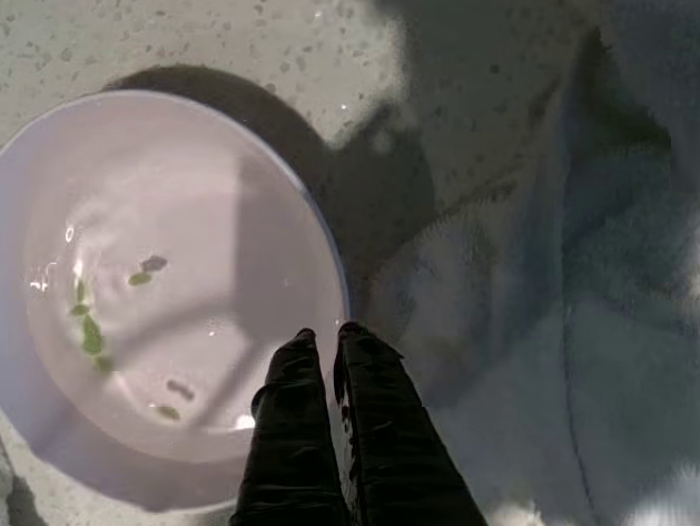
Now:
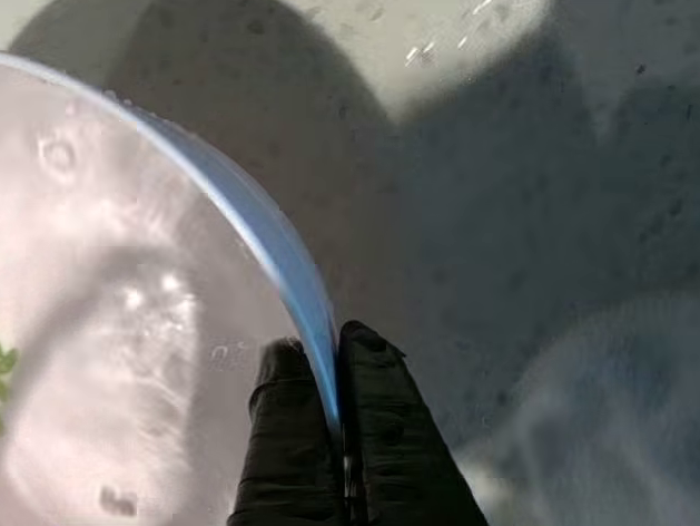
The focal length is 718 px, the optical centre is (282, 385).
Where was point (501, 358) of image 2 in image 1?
[349, 304]
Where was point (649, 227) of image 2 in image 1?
[403, 188]
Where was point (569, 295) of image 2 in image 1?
[374, 247]
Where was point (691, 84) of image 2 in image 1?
[391, 96]
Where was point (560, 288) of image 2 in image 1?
[367, 244]
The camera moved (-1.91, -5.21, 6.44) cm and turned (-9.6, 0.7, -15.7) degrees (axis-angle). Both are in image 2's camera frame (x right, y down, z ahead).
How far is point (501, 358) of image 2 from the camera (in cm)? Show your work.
Same point in image 1: (349, 304)
Lens distortion: small
Without the rotation = (349, 304) rotated by (9.6, -0.7, 15.7) degrees = (379, 201)
Shift in y = 201 - 358 = -157 px
Pixels from centre = 201 - 385 = -184 px
Depth = (focal length * move down - pixels from centre * move ahead) / shift = (718 * (-5.21) - (-184) * 6.44) / (-157) = (-3740.78 - (-1184.96)) / (-157) = -2555.82 / (-157) = 16.3 cm
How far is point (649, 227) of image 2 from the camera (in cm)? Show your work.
Same point in image 1: (403, 188)
Lens distortion: small
Without the rotation = (403, 188) rotated by (9.6, -0.7, 15.7) degrees = (469, 96)
Shift in x = 469 - 649 = -180 px
Pixels from centre = 469 - 282 = 187 px
Depth = (focal length * move right - pixels from centre * move ahead) / shift = (718 * (-1.91) - 187 * 6.44) / (-180) = (-1371.38 - 1204.28) / (-180) = -2575.66 / (-180) = 14.3 cm
